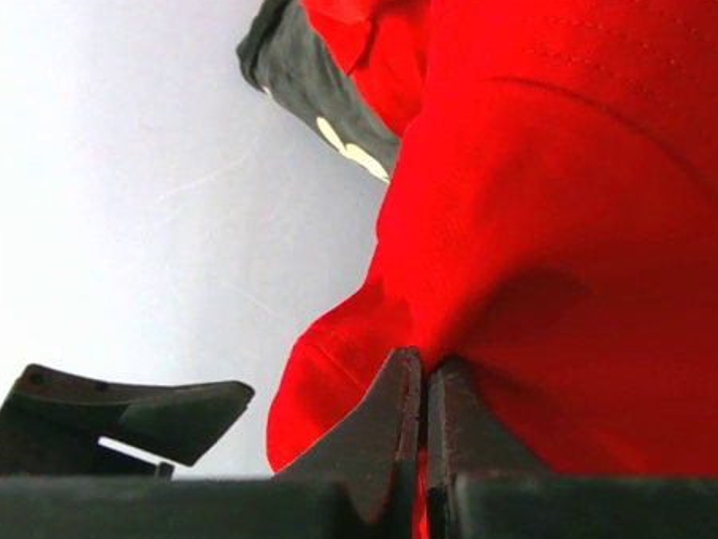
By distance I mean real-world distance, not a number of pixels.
The direct distance between the spot at (707, 129) and the spot at (454, 287) works out to 6.0 centimeters.
The depth of the spot at (175, 149) exceeds that of the spot at (454, 287) by 63.6 centimeters.
How much farther the spot at (133, 441) is than the spot at (707, 129) from the camera: 24.9 centimeters.
